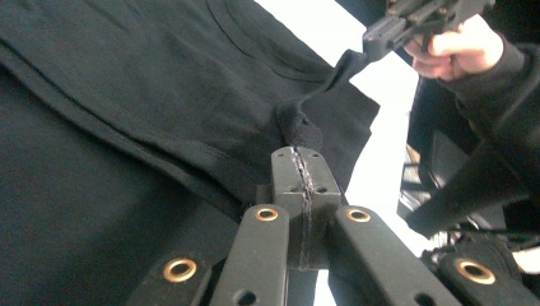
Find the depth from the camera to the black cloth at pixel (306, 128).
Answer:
Approximately 23.4 cm
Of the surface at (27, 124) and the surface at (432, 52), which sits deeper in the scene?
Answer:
The surface at (432, 52)
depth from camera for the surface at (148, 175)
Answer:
Approximately 16.0 cm
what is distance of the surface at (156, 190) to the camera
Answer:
Approximately 15.8 cm
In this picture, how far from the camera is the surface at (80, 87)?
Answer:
Approximately 16.9 cm
